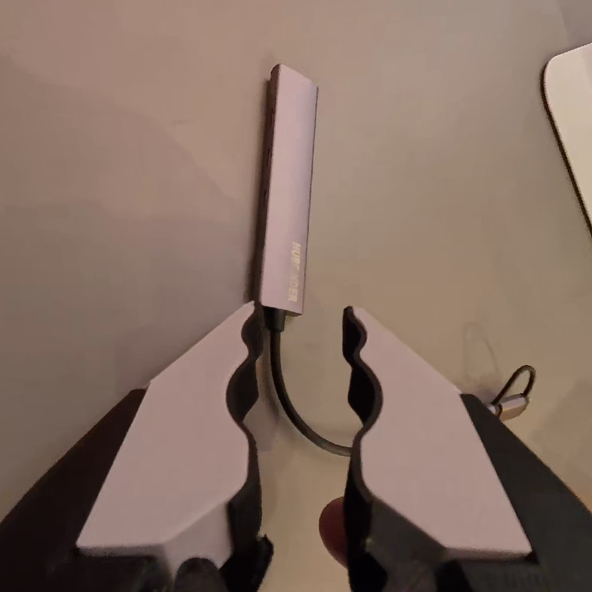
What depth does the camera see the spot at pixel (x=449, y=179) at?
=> I'd say 24.5 cm.
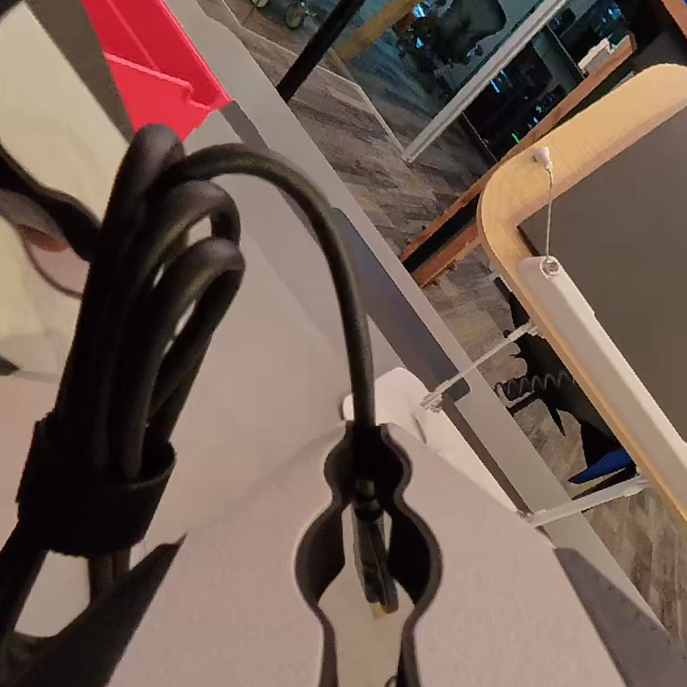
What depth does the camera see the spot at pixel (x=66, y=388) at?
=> I'd say 10.6 cm.
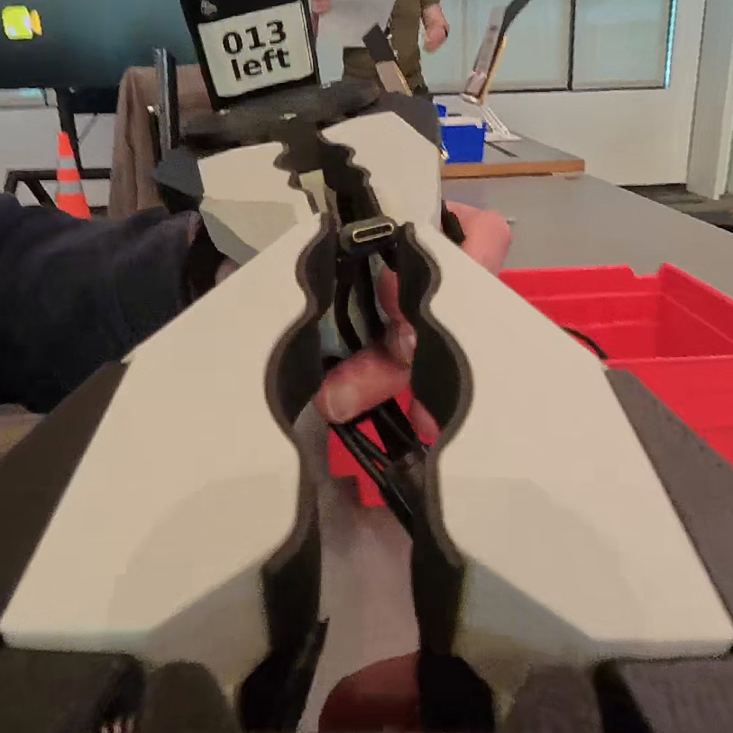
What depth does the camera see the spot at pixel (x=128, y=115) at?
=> I'd say 216.7 cm.
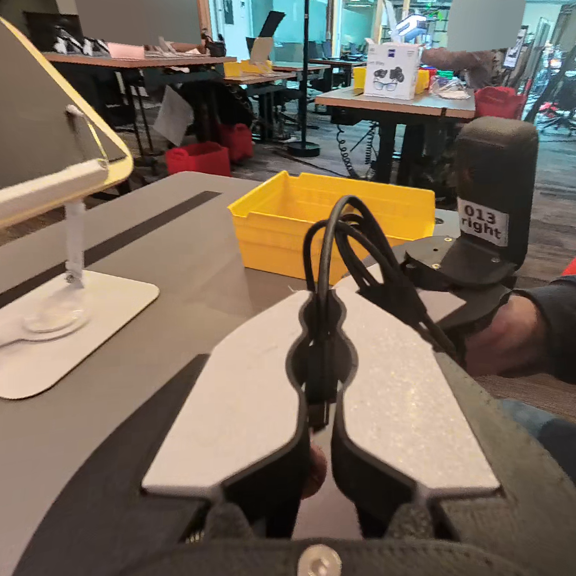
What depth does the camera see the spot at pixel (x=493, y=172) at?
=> I'd say 20.7 cm.
